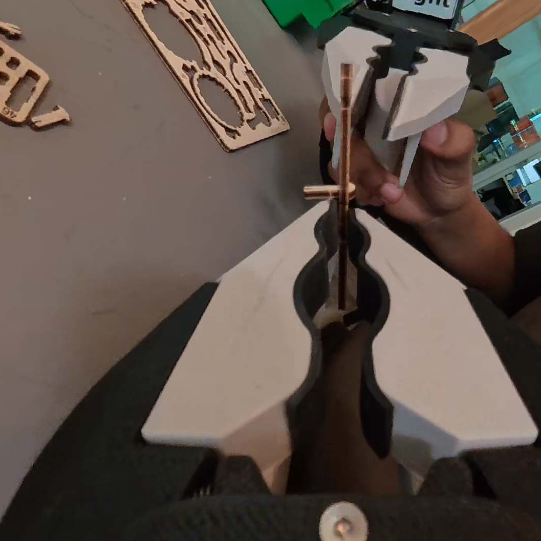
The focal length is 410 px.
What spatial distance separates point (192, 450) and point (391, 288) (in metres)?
0.052

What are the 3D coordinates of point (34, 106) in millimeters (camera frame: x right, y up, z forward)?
(-75, 55, 152)

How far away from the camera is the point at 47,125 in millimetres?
151

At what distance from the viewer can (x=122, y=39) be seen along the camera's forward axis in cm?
20.1

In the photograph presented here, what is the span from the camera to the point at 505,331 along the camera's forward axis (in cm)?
7.7

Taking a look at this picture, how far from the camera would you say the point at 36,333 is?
0.124 m

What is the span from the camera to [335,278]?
0.808 feet

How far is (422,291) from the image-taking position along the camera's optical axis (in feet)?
0.293

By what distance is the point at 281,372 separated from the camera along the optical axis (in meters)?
0.077

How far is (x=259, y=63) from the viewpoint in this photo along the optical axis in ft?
1.010

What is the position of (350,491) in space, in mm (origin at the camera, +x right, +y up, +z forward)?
(36, -91, 172)

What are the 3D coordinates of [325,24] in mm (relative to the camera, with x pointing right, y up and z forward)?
(29, 122, 197)

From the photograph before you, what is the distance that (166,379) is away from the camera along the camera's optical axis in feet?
0.261

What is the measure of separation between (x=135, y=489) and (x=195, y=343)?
0.091ft
